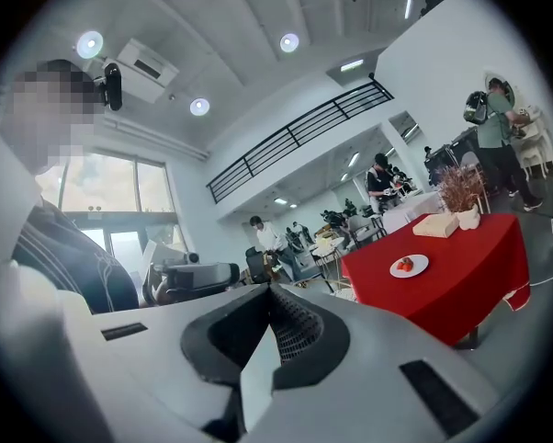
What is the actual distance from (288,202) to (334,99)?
12.149 feet

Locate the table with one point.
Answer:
(468, 275)

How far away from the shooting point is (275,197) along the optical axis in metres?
4.62

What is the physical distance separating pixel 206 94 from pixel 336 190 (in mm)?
5439

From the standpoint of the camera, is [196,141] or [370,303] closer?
[370,303]

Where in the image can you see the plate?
[409, 266]

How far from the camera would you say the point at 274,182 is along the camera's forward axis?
11.056 ft

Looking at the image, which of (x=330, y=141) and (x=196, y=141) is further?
(x=196, y=141)

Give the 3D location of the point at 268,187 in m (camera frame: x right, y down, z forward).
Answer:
(-0.196, -0.874, 3.435)

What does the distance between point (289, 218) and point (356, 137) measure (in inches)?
146.20

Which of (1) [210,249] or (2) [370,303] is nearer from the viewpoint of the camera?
(2) [370,303]

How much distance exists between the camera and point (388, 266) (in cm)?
49.5

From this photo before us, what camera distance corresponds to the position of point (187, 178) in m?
3.50

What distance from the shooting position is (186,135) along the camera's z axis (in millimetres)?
3291

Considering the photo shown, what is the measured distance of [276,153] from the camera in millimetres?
3381

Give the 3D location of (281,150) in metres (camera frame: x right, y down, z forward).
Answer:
(0.140, -1.842, 3.336)

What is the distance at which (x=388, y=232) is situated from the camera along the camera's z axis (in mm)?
1770

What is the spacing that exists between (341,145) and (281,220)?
3605 millimetres

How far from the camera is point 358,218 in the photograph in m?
2.41
